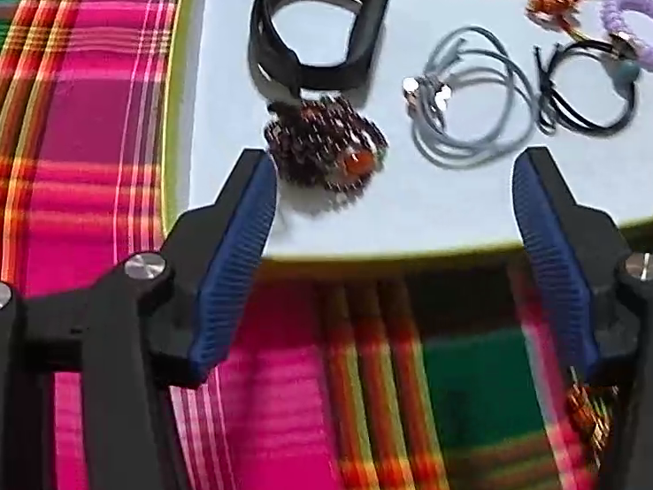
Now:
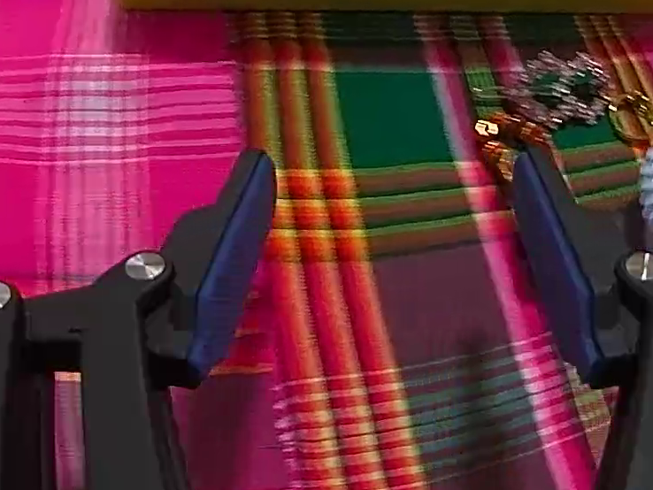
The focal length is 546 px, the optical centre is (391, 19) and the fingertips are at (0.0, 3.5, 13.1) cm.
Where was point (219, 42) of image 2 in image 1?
[297, 323]
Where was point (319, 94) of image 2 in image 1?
[408, 377]
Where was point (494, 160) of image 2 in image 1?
[585, 425]
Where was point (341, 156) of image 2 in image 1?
[431, 441]
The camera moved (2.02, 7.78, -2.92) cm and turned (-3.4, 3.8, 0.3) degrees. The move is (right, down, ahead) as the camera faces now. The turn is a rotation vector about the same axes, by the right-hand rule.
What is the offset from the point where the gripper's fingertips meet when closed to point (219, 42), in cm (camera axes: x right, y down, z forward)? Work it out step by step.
In image 1: (297, 323)
Lens distortion: too large to triangulate
Estimated depth ≈ 18.1 cm
Right of the camera ≈ -5.9 cm
Down from the camera ≈ 0.8 cm
Offset = (right, down, depth) - fingertips = (-5.9, 0.8, 18.1) - (0.0, 3.5, 13.1) = (-5.9, -2.7, 5.0) cm
Between the fingers? no
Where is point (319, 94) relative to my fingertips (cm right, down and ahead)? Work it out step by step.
In image 1: (408, 377)
Lens distortion: too large to triangulate
Estimated depth ≈ 17.9 cm
Right of the camera = (x - centre x) * depth / focal length = (319 - 391) * 17.9 / 546 = -2.4 cm
Down from the camera = (y - centre y) * depth / focal length = (94 - 19) * 17.9 / 546 = 2.5 cm
Offset = (right, down, depth) - fingertips = (-2.4, 2.5, 17.9) - (0.0, 3.5, 13.1) = (-2.4, -1.0, 4.8) cm
Between the fingers? no
